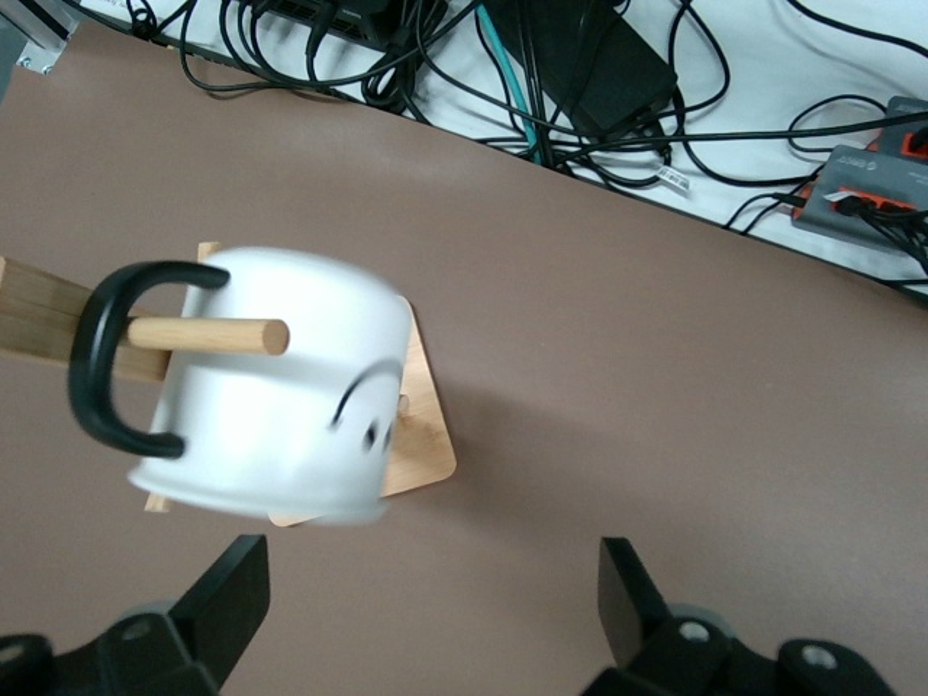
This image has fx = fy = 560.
Let's figure out how wide the cup is.
Answer: 0.107 metres
Ranking the power brick at (606, 79) and the black handle by distance from the camera, which comes out farther?
Answer: the power brick
